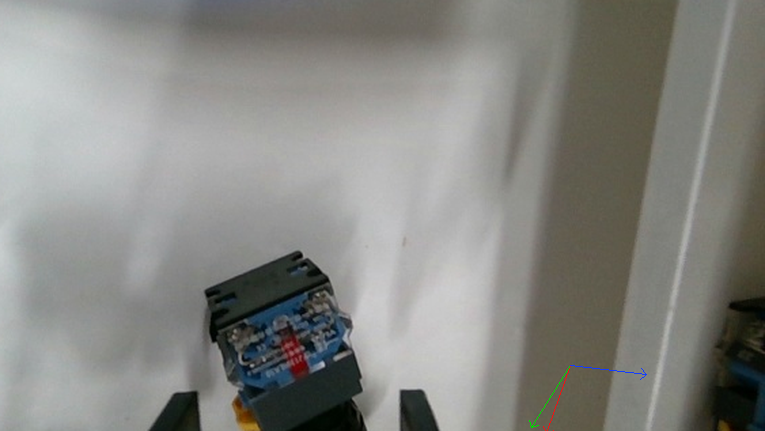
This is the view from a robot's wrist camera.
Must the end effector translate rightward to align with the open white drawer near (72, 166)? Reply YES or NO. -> NO
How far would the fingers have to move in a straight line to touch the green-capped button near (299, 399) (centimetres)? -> 1.6 cm
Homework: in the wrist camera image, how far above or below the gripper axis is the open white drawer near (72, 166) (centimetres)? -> Up 7.7 cm
